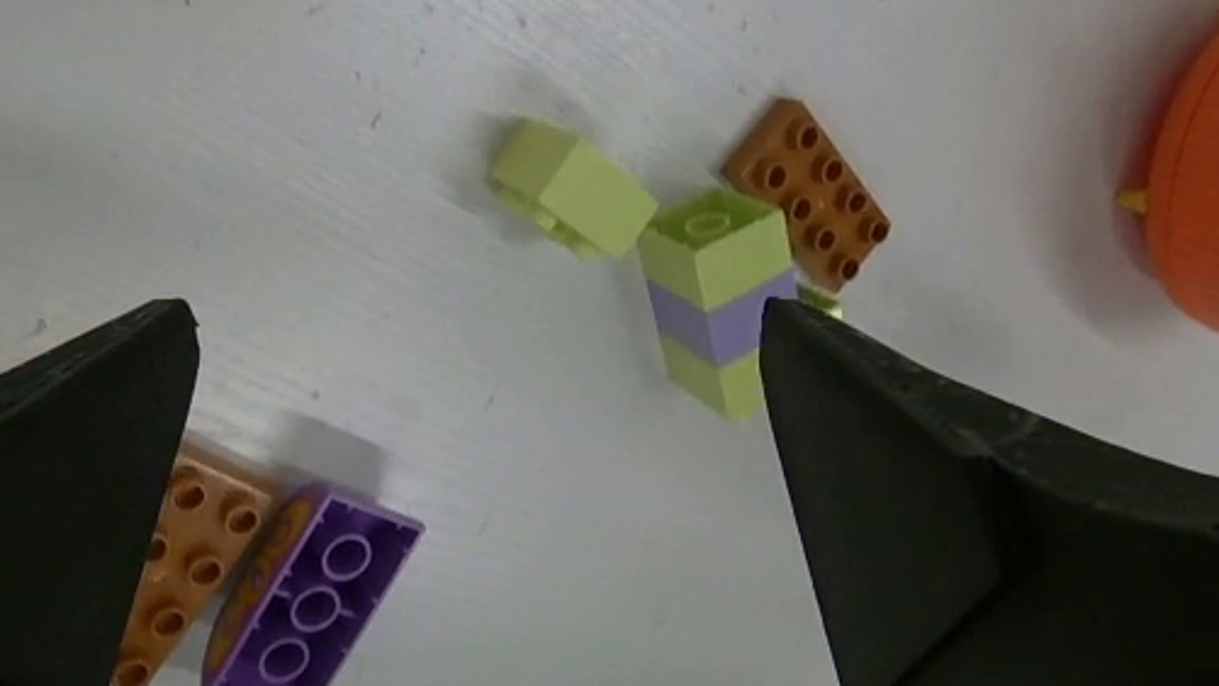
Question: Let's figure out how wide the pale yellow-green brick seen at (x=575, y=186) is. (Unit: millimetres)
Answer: 24

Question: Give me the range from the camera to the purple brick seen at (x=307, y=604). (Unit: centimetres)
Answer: 25.4

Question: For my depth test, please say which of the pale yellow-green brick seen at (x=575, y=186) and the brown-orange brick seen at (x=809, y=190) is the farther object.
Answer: brown-orange brick

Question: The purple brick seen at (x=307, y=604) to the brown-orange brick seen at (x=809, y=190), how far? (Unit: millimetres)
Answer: 192

